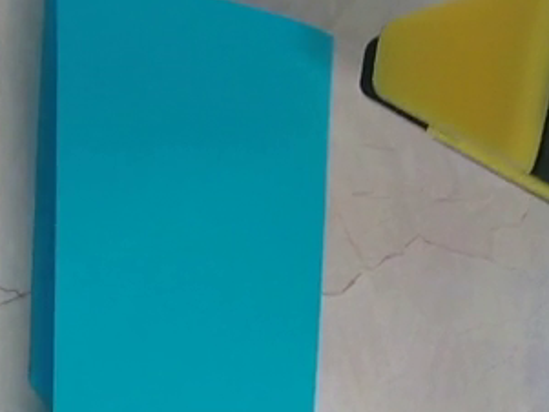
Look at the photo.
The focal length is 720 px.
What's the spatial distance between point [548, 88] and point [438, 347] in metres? The real-world distance between point [548, 88] and point [438, 347] is approximately 0.192 metres.
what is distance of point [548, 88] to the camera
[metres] Looking through the camera, point [548, 88] is about 0.125 metres away.
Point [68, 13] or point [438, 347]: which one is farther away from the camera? Checking point [68, 13] against point [438, 347], the farther from the camera turns out to be point [438, 347].
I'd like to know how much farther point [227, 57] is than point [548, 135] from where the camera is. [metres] Taking point [548, 135] as the reference, point [227, 57] is farther away by 0.068 metres.
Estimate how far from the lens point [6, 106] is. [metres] Point [6, 106] appears at a camera distance of 0.157 metres.
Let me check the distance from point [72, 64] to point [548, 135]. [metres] Point [72, 64] and point [548, 135] sit about 0.101 metres from each other.
